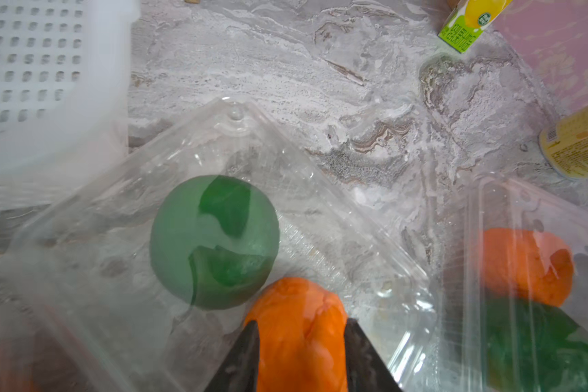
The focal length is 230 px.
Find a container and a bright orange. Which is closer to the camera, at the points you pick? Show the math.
Container: at (150, 346), depth ≈ 14.0 cm
Bright orange: at (528, 267), depth ≈ 17.1 cm
Depths: 14.0 < 17.1
Closer: container
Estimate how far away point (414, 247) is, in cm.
20.7
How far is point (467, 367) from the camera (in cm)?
18.3
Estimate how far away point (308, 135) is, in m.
0.219
